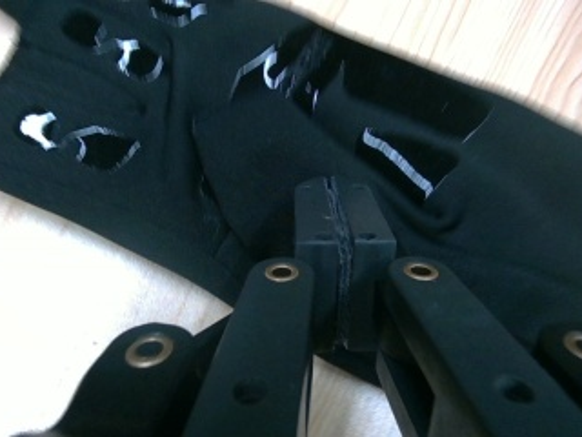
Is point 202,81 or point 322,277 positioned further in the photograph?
point 202,81

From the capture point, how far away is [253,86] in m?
0.12

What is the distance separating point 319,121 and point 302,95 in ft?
0.03

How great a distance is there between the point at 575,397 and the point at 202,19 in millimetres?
130

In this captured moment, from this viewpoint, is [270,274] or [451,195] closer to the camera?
[270,274]

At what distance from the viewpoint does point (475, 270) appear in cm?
10.3

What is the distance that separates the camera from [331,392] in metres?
0.10

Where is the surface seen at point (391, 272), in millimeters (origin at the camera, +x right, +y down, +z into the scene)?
(19, 10, 74)

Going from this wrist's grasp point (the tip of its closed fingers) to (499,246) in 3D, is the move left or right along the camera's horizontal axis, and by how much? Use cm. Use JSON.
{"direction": "right", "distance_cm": 4.3}

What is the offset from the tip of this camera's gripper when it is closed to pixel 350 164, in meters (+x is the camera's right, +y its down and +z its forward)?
(0.004, -0.017, 0.001)

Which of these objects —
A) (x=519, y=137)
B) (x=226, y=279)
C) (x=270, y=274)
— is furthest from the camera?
(x=519, y=137)

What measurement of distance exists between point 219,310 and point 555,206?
3.86 inches

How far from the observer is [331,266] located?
8.0 cm

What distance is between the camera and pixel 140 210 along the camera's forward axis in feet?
0.33

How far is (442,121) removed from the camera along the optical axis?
0.393 ft

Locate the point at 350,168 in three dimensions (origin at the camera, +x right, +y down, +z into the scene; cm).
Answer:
(1.7, -1.4, 11.2)

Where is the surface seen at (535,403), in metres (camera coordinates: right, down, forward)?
(0.029, 0.022, 0.045)

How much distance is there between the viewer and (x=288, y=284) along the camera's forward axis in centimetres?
7.1

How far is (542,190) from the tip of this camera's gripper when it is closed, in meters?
0.06

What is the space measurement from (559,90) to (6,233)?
0.19 m

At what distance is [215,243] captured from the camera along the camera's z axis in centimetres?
10.1

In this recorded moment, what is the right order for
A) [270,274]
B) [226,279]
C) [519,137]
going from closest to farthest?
[270,274], [226,279], [519,137]

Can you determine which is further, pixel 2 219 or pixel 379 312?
pixel 2 219

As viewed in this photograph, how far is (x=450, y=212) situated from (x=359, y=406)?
0.187 ft

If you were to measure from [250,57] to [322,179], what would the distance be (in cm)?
4.6

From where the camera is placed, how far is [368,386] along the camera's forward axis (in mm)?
100

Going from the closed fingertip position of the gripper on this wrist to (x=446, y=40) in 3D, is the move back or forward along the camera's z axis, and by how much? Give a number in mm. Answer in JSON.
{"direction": "forward", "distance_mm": 37}
